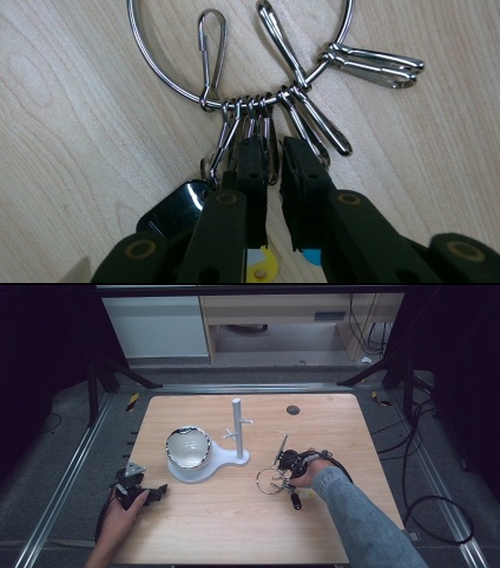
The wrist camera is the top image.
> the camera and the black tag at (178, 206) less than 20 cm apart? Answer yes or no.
Yes.
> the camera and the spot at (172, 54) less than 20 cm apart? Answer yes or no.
Yes.
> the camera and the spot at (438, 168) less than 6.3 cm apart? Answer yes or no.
No.
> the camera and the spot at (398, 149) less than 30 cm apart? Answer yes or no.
Yes.
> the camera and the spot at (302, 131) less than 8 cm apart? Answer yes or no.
No.
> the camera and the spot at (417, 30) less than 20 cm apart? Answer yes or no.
Yes.
